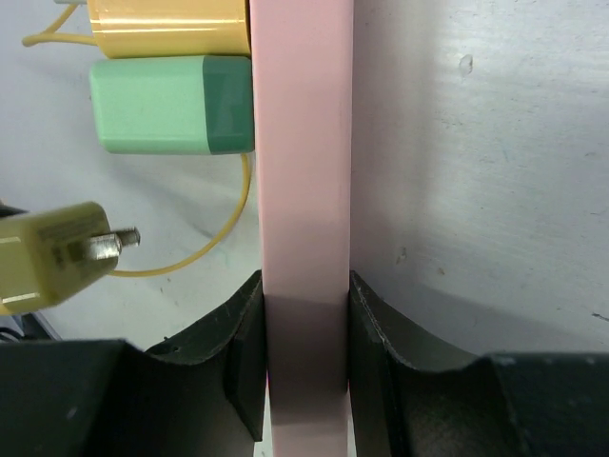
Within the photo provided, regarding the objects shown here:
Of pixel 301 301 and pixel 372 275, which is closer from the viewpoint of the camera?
pixel 301 301

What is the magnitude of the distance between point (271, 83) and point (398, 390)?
78 mm

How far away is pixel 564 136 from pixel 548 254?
3.2cm

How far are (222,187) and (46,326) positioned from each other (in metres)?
0.399

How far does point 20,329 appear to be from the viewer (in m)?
0.476

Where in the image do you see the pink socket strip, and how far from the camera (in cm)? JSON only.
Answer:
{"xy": [303, 142], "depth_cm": 10.1}

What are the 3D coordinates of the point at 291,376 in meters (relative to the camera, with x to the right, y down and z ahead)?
(-0.007, 0.046, 0.121)

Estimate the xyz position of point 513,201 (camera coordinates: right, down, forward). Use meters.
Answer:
(0.058, -0.009, 0.106)

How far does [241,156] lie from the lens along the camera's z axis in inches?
6.82

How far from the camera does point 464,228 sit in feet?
0.383

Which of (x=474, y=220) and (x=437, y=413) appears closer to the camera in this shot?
(x=437, y=413)

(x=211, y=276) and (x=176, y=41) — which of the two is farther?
(x=211, y=276)

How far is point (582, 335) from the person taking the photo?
0.103m

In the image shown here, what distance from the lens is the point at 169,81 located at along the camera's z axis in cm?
10.0

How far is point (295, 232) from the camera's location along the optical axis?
108 millimetres

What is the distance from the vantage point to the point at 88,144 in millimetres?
275

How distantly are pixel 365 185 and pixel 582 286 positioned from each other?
72 mm

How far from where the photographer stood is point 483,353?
0.398 ft
